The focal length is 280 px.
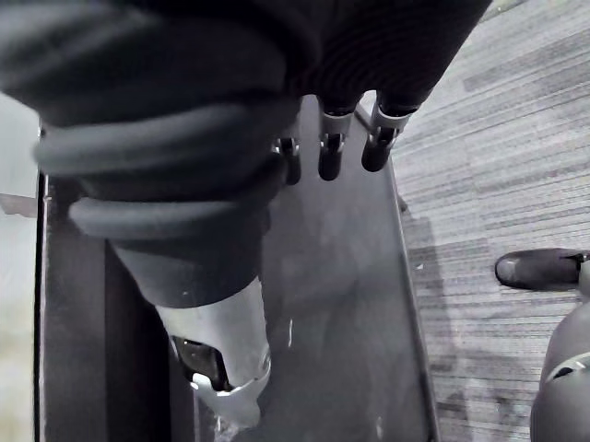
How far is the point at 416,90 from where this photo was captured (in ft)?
0.290

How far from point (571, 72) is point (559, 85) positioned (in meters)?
0.030

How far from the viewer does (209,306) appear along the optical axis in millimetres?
65

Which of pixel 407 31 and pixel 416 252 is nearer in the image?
pixel 407 31

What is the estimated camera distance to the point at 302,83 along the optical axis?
64mm

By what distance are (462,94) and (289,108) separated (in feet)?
2.412

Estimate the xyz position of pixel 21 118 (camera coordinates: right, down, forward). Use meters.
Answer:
(-0.104, -0.044, 0.107)

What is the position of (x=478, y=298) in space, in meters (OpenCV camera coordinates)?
(0.380, 0.136, 0.553)

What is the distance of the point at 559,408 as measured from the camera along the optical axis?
0.146 metres

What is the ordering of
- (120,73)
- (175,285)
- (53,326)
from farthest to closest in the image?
1. (53,326)
2. (175,285)
3. (120,73)

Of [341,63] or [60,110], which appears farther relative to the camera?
[341,63]

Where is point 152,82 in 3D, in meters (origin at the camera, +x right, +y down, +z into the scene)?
(-0.020, -0.022, 0.041)

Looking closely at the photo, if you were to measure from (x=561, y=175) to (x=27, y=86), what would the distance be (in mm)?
717

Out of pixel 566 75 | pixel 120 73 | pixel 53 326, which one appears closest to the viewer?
pixel 120 73

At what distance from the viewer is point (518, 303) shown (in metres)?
0.516

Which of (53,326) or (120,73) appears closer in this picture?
(120,73)

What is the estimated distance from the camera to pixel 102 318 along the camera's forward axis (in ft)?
0.317

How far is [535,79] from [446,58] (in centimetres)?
70.1

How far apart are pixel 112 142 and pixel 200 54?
0.020 meters

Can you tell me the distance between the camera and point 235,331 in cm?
7.4

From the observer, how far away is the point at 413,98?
95mm

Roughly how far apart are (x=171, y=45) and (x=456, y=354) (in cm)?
69.4

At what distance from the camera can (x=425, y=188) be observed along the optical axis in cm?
64.0
